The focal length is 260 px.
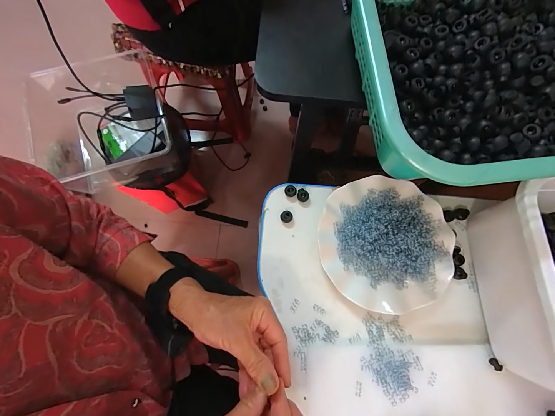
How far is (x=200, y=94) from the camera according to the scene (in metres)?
1.123

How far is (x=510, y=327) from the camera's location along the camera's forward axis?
31.0 cm

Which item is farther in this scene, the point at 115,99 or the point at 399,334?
the point at 115,99

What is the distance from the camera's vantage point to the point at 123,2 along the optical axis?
52.2 cm

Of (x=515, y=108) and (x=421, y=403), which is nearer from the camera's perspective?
(x=515, y=108)

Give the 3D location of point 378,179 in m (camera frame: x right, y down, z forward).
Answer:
(0.148, -0.042, 0.379)

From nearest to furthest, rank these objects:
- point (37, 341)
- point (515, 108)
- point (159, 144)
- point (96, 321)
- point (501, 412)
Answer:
point (37, 341)
point (515, 108)
point (96, 321)
point (501, 412)
point (159, 144)

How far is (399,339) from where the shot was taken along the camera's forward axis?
13.76 inches

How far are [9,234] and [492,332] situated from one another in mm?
525

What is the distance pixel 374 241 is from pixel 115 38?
84.0cm

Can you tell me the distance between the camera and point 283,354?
285mm

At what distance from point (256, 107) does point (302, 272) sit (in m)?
0.970

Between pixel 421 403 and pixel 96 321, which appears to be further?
pixel 421 403

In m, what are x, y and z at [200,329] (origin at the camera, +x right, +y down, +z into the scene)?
(-0.083, 0.130, 0.278)

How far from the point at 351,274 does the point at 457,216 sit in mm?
186

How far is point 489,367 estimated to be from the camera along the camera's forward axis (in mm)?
332

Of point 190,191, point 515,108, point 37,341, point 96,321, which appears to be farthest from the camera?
point 190,191

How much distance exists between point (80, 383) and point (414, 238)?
1.363 ft

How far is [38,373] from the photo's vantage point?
0.226 meters

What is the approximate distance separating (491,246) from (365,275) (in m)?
0.169

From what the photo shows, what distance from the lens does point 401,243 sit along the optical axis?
1.125 feet

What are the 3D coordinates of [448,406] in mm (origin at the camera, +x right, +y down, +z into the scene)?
(214, 249, 324)

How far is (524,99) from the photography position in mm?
257
